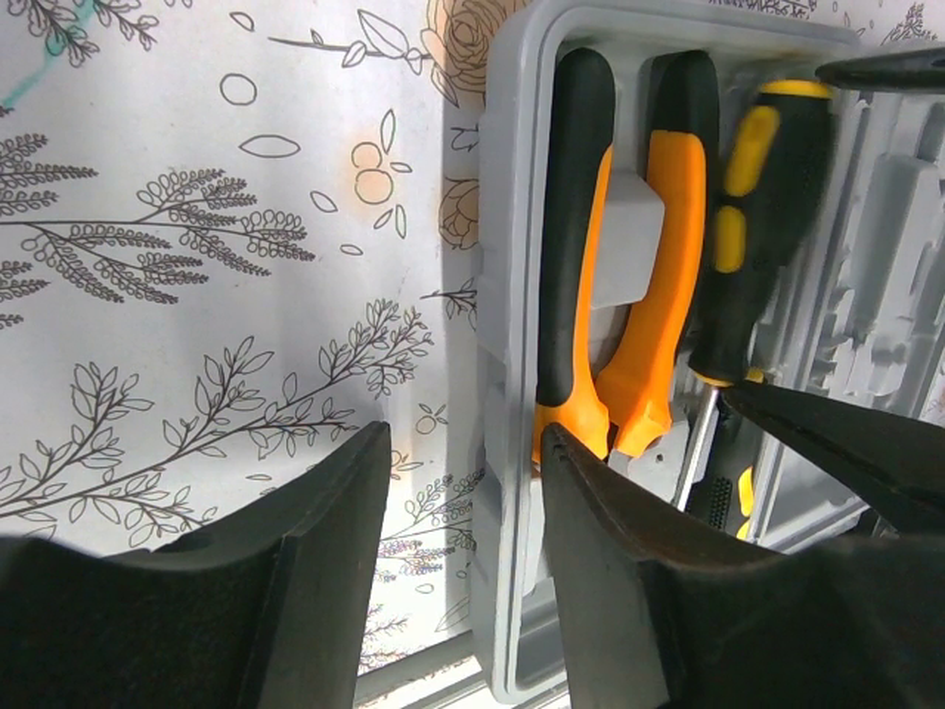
To place the black-and-yellow screwdriver @ (778, 163) at the shallow grey plastic tray @ (504, 606), the robot would have to move it horizontally to the left in the image.
Vertical direction in the photo, the shallow grey plastic tray @ (504, 606) to the black-and-yellow screwdriver @ (778, 163): up.
